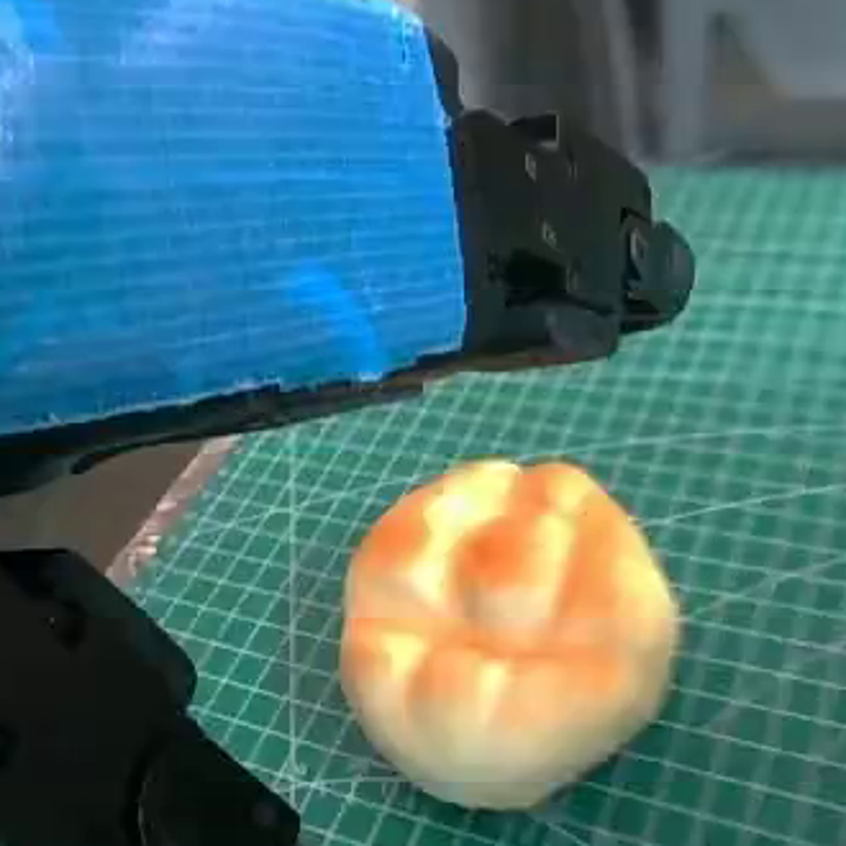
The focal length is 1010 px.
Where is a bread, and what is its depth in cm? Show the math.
Pixel: (511, 619)
Edge pixels: (359, 722), (643, 539)
Span in the image = sqrt((643 - 359)^2 + (722 - 539)^2) = 338 px
Actual span: about 7.1 cm
Distance from the camera = focal length * actual span / span in the image = 1010 * 7.1 / 338 = 21.2 cm
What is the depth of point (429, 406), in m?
0.31
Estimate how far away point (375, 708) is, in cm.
20.5
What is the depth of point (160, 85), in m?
0.06
